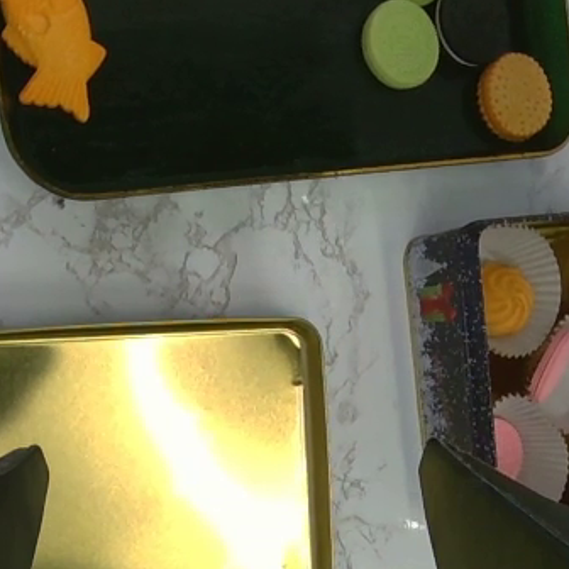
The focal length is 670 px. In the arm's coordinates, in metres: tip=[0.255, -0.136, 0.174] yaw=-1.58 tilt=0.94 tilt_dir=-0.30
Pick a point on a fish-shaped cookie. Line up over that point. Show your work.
Fish-shaped cookie: pixel (49, 41)
Going straight down, the gripper lands at: (104, 423)
Offset right in the image ≈ -0.025 m
Offset up in the image ≈ 0.160 m
Image right, in the arm's axes = (cos(yaw), sin(yaw)) = (cos(-1.58), sin(-1.58)) = (-0.009, -1.000)
Image up, in the arm's axes = (-sin(yaw), cos(yaw)) = (1.000, -0.009)
Move = offset right × image right + offset up × image up = -0.025 × (-0.009, -1.000) + 0.160 × (1.000, -0.009) = (0.160, 0.024) m
Goal = tip + move = (0.255, -0.136) + (0.160, 0.024) = (0.415, -0.112) m
Distance to move = √(0.160² + 0.024²) = 0.162 m
Already lined up (within 0.02 m)? 0.162 ≥ 0.02, so no
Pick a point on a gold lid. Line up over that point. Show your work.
Gold lid: pixel (136, 497)
Going straight down, the gripper lands at: (104, 423)
Offset right in the image ≈ 0.015 m
Offset up in the image ≈ -0.035 m
Image right, in the arm's axes = (cos(yaw), sin(yaw)) = (cos(-1.58), sin(-1.58)) = (-0.009, -1.000)
Image up, in the arm's axes = (-sin(yaw), cos(yaw)) = (1.000, -0.009)
Move = offset right × image right + offset up × image up = 0.015 × (-0.009, -1.000) + (-0.035) × (1.000, -0.009) = (-0.035, -0.015) m
Goal = tip + move = (0.255, -0.136) + (-0.035, -0.015) = (0.220, -0.151) m
Distance to move = √((-0.035)² + (-0.015)²) = 0.038 m
Already lined up (within 0.02 m)? 0.038 ≥ 0.02, so no
